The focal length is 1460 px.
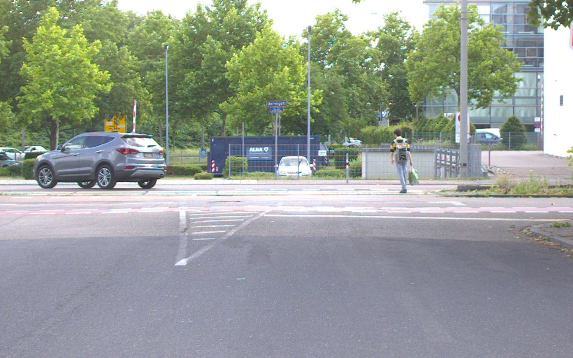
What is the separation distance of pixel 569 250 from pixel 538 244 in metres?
0.79

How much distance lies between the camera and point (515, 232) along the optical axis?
24042 millimetres

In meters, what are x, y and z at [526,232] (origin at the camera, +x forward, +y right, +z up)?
(23.95, 3.96, -0.87)

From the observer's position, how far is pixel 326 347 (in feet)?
34.1

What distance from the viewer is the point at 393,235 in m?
22.1

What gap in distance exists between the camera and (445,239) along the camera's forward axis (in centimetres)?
2153

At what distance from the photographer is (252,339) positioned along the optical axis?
10700mm

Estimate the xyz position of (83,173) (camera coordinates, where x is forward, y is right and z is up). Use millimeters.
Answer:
(44496, -6172, 171)

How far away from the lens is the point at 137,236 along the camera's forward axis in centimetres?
2138

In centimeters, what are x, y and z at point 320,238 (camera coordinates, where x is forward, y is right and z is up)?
(2113, 48, -85)

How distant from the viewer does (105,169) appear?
4380cm

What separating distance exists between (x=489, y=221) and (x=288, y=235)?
591cm

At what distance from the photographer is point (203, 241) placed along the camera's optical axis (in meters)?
20.3

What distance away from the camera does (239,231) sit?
2255 centimetres
